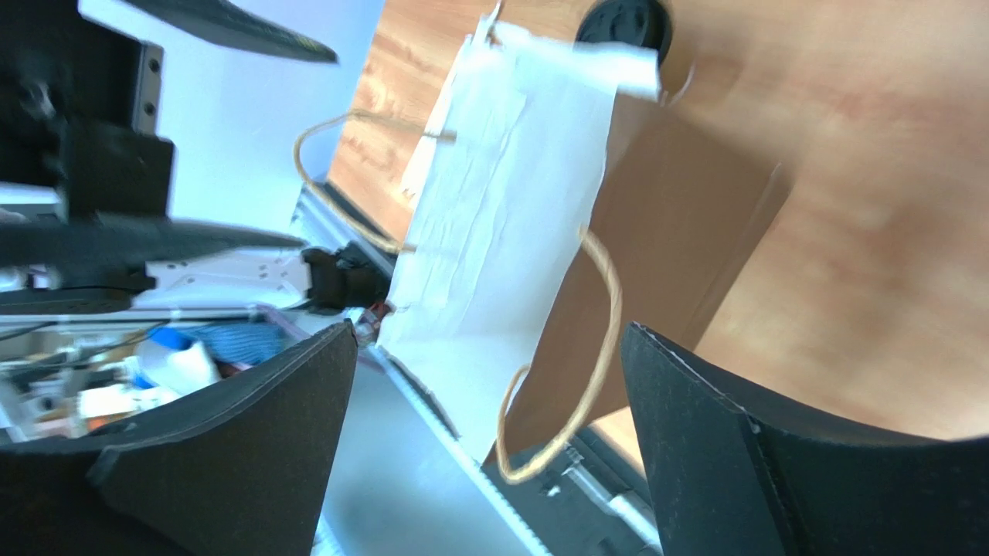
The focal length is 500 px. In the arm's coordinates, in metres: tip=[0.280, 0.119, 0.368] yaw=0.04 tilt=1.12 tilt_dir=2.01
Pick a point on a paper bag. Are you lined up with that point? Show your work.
Paper bag: at (499, 298)
Spot straight below the gripper: (756, 327)
Gap right in the picture ≈ -0.064 m
Gap up in the picture ≈ 0.017 m
Picture right, in the arm's axes = (cos(yaw), sin(yaw)) = (cos(0.04), sin(0.04)) = (0.999, 0.040)
Picture up, in the arm's axes = (-sin(yaw), cos(yaw)) = (-0.040, 0.999)
Move = gap right × picture right + gap up × picture up = -0.064 × (0.999, 0.040) + 0.017 × (-0.040, 0.999) = (-0.065, 0.014) m
New position = tip + move = (0.280, 0.119) + (-0.065, 0.014) = (0.215, 0.133) m
Length of the move = √((-0.065)² + 0.014²) = 0.066 m
Lined up (within 0.02 m)? 0.066 ≥ 0.02, so no
